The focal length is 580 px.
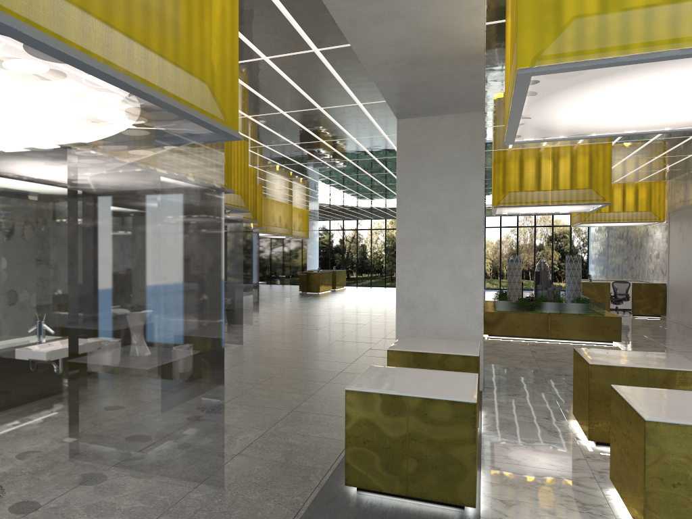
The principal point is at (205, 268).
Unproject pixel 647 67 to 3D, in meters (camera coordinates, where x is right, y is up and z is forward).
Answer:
(3.67, 1.67, 4.79)

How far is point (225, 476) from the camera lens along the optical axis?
674cm

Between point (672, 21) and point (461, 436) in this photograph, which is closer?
point (672, 21)

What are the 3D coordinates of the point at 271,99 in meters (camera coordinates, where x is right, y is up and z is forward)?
(1.39, 3.57, 12.16)

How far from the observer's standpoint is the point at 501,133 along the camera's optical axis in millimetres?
15457

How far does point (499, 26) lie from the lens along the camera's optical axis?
8324 millimetres

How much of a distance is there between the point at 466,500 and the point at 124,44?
5266mm

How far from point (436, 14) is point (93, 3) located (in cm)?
447

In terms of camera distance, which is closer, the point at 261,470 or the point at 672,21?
the point at 672,21

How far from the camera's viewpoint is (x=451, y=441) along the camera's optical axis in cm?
575

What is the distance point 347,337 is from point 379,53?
39.1 ft

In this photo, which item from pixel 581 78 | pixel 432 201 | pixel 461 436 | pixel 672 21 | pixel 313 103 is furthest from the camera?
pixel 313 103

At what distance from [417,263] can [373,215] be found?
118ft

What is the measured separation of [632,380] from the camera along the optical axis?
24.8 ft

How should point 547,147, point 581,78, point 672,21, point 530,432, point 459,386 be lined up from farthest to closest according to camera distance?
point 547,147 → point 530,432 → point 459,386 → point 581,78 → point 672,21

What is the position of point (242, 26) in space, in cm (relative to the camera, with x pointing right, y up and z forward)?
(54, 350, 833)

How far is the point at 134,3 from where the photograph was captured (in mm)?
4461

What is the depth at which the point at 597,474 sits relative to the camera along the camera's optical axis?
6.84m

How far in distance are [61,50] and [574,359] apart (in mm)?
8980

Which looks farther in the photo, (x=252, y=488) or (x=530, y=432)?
(x=530, y=432)

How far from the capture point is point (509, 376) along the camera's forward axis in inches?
490

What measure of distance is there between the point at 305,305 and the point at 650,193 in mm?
16074

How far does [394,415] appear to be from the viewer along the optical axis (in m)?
5.99
